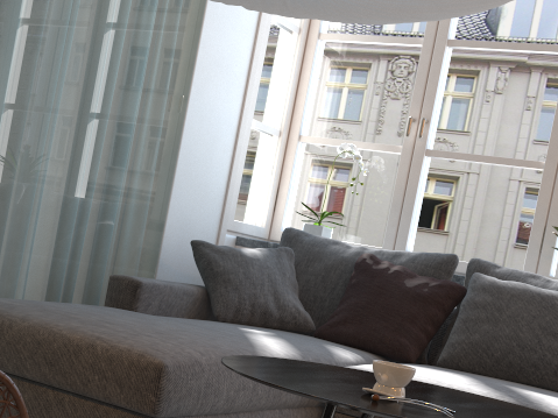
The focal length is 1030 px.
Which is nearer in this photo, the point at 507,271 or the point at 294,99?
the point at 507,271

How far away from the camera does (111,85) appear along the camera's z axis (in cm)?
409

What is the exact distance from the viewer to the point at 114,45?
408 cm

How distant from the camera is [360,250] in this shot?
4.49 m

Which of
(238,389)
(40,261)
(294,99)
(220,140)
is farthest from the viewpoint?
(294,99)

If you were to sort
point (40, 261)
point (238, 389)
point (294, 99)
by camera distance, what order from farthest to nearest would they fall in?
1. point (294, 99)
2. point (40, 261)
3. point (238, 389)

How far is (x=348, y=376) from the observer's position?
2.44 m

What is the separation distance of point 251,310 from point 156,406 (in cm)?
156

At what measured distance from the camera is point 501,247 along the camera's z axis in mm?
61569

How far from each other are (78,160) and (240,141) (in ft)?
3.86

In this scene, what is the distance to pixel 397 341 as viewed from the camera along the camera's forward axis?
3992 millimetres

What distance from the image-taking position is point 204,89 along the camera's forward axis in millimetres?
4672

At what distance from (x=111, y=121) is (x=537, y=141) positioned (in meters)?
59.4

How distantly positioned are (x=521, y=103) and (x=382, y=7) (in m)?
61.1

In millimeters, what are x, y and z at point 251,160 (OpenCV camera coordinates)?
(-1775, -3016, 64844)

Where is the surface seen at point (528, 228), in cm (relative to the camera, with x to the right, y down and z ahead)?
(1436, 122, 6091)

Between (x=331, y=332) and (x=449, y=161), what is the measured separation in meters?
60.8

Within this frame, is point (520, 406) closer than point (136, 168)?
Yes

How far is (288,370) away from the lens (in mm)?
2293

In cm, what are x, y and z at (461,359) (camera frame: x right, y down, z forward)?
(68, 57, 389)

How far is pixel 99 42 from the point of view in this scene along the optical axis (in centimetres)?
400

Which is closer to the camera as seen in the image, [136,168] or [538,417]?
[538,417]

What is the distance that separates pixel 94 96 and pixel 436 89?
1.81 metres
